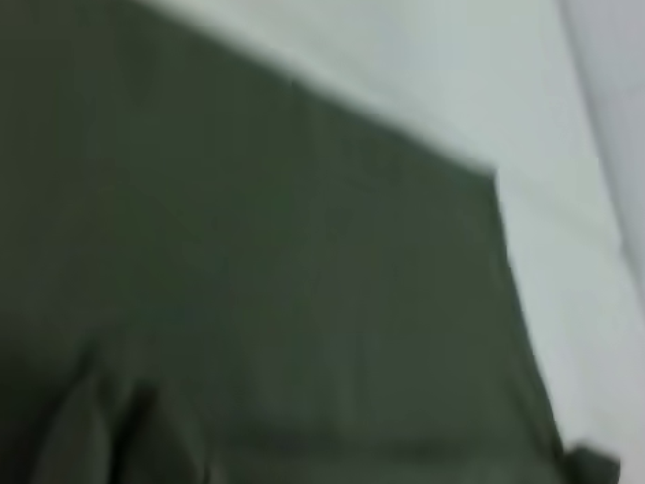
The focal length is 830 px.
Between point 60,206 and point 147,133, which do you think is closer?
point 60,206

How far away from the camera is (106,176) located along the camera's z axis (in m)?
0.324

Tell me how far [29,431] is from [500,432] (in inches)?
14.08

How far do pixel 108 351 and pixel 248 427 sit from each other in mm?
77

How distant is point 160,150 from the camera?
359 mm

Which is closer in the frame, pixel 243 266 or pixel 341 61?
pixel 243 266

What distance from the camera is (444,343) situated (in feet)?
1.713

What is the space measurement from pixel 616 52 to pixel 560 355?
0.508 metres

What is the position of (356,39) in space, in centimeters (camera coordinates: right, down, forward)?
(2.3, -13.6, 55.8)

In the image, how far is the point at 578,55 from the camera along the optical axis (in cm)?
107.7

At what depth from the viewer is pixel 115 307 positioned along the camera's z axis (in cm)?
30.6

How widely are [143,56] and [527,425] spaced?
37.3 centimetres

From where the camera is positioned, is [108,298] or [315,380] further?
[315,380]

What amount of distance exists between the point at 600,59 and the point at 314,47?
665mm

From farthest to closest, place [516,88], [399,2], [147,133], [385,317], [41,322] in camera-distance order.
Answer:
[516,88] → [399,2] → [385,317] → [147,133] → [41,322]

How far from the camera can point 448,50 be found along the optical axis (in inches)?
27.43

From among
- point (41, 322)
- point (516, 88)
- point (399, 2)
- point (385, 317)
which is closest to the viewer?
point (41, 322)

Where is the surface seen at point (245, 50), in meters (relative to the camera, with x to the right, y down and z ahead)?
(-0.041, -0.102, 0.439)

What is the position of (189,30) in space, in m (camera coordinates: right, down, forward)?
(-0.065, -0.103, 0.403)

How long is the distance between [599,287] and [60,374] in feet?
2.244

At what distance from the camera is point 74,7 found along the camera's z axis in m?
0.339

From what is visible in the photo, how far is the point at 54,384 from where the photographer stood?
0.897 feet

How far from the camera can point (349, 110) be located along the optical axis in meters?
0.516
